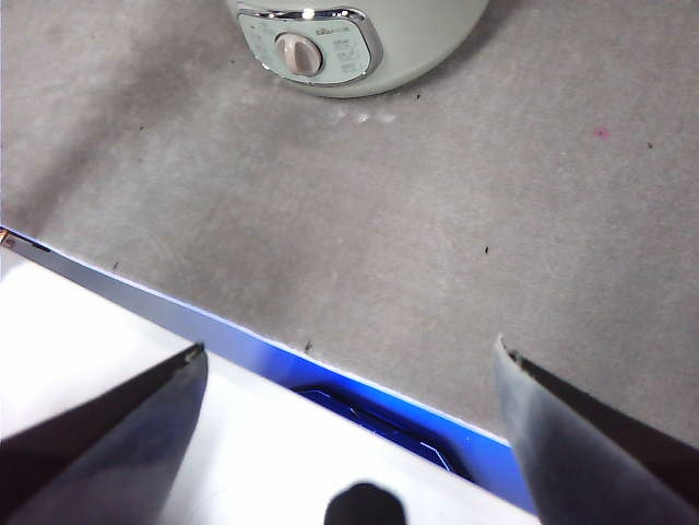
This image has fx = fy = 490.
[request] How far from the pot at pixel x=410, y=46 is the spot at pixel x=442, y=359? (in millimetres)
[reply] approximately 247 mm
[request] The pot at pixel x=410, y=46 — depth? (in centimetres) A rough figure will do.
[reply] approximately 40 cm
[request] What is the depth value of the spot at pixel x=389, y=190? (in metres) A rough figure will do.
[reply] approximately 0.43 m
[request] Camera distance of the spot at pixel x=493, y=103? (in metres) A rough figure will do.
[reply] approximately 0.43 m
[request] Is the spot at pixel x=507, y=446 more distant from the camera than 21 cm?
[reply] yes
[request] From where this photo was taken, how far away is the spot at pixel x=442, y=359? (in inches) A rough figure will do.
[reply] approximately 14 in
